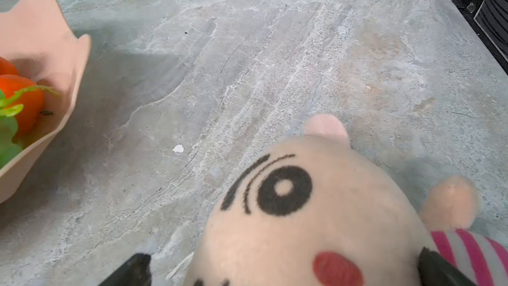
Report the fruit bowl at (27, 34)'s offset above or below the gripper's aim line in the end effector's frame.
You'd move 4.1 centimetres up.

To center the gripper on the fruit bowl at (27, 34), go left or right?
From what I can see, left.

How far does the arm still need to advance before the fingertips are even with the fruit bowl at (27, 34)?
I'd say 17.7 centimetres.

